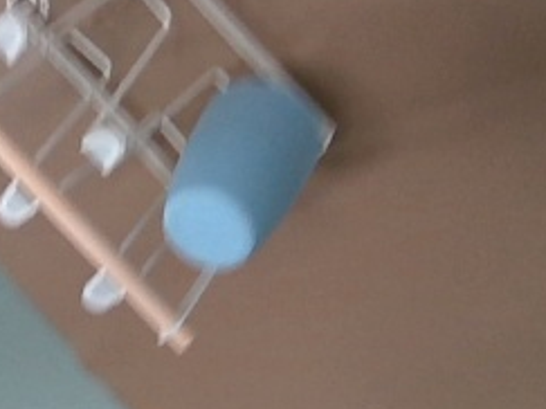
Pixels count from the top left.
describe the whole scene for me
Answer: A blue cup sits bottom-up on a pale wire rack with white tips and a light wooden bar. The rack is in the upper left on a plain brown surface, with a pale blue-green patch in the lower left corner. The image is tilted and a bit blurry.
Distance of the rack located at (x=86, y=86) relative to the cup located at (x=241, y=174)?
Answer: 191 millimeters
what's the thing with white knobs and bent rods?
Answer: It looks like a wire rack with a wooden bar along one side.
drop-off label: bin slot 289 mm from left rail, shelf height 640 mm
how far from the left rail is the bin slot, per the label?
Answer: 289 mm
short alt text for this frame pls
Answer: Blue cup upside down on a drying rack
